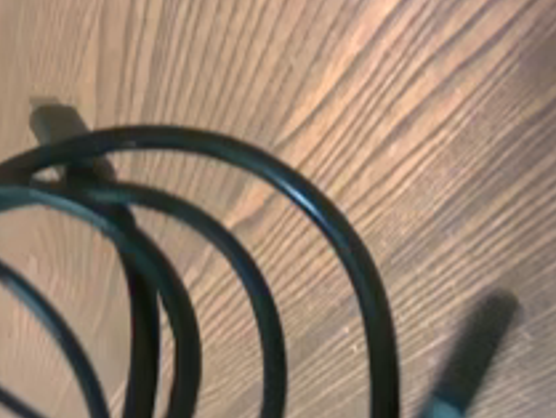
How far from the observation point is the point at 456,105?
341 millimetres

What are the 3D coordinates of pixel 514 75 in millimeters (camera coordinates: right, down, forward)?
(77, -44, 321)

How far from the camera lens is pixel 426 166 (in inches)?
14.28

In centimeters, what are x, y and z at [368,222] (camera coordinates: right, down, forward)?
(3.7, 0.7, 39.8)

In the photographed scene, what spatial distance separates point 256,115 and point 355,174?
0.056m

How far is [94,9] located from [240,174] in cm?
11.8

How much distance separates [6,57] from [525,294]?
34.5 cm

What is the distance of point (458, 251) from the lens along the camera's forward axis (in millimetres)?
372

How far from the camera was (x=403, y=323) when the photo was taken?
1.357ft

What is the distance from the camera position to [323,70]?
1.230 feet

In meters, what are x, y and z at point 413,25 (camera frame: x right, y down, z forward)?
(0.046, -0.065, 0.337)

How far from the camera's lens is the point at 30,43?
51.1 centimetres

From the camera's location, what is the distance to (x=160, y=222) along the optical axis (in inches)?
19.91

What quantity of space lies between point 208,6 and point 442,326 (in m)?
0.175

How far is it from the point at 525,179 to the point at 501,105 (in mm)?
29

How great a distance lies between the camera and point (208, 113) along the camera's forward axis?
43.5cm

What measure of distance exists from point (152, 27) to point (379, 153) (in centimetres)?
13.4

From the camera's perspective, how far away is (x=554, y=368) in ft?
1.205
